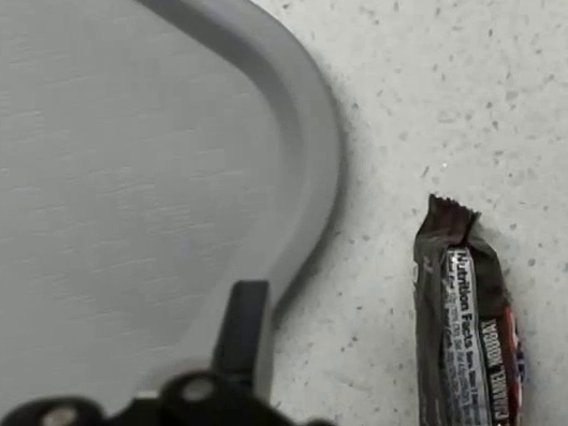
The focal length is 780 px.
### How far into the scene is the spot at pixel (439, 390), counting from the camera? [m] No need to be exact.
0.25 metres.

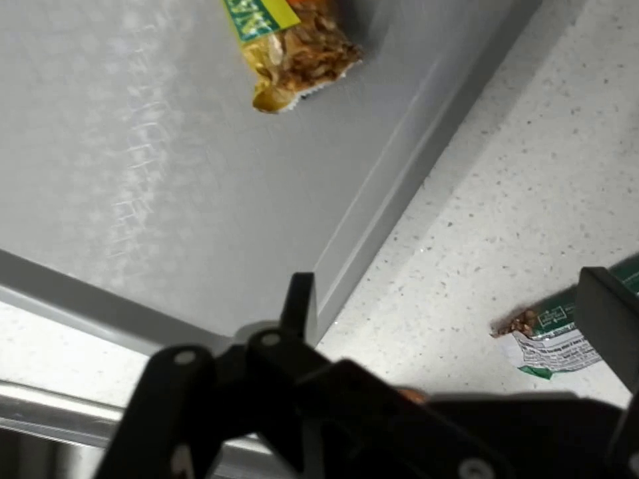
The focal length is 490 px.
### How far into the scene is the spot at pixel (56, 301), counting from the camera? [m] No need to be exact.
0.27 metres.

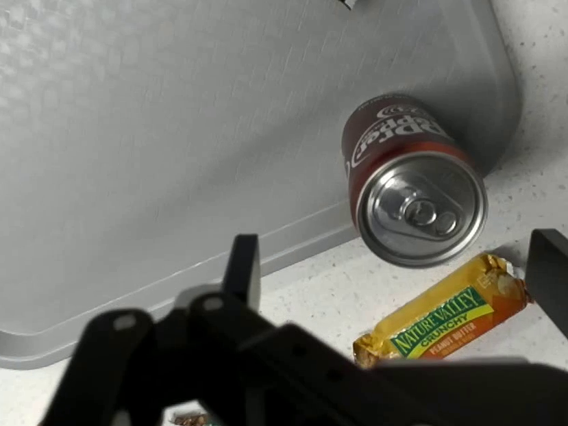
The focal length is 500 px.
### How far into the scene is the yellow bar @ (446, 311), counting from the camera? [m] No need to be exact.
0.32 metres.

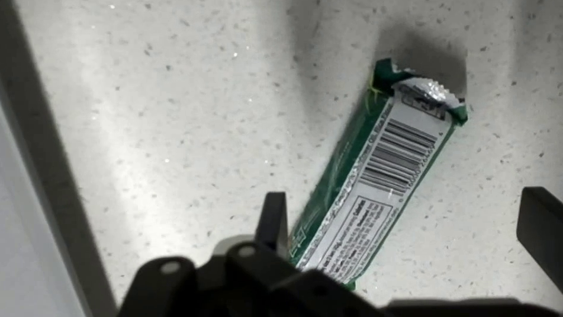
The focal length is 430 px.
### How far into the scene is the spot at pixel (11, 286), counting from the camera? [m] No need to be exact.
0.23 metres.

